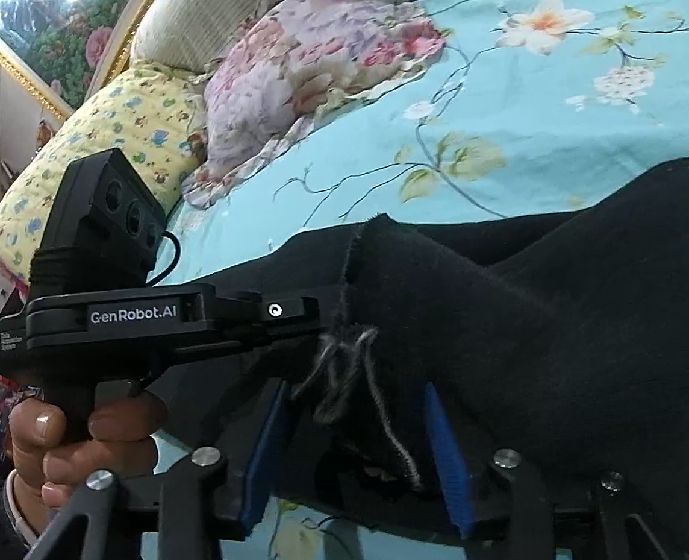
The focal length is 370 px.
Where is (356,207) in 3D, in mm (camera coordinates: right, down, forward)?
(9, -56, 281)

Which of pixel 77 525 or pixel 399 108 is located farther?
pixel 399 108

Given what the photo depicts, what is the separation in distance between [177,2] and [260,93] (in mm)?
333

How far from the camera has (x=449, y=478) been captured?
0.255 feet

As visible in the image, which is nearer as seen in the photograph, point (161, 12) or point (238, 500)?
point (238, 500)

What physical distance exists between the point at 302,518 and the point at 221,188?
1.646 ft

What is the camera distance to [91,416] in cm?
12.7

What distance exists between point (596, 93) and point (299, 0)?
44.0 cm

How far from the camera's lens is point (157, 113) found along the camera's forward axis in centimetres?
61.1

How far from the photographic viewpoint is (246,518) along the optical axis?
6.2 cm

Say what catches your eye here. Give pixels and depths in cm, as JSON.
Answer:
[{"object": "turquoise floral bedsheet", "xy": [570, 93], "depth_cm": 19.6}, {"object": "black pants", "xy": [600, 329], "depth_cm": 9.5}]

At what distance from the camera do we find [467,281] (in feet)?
0.41

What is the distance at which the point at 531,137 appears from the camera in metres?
0.18

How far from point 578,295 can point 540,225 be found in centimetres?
4.0

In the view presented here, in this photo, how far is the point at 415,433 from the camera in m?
0.12

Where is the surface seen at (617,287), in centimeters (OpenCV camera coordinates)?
(8.8, 0.2, 9.6)

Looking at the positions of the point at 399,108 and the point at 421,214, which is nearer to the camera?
the point at 421,214

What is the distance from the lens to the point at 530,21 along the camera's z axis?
0.28 meters
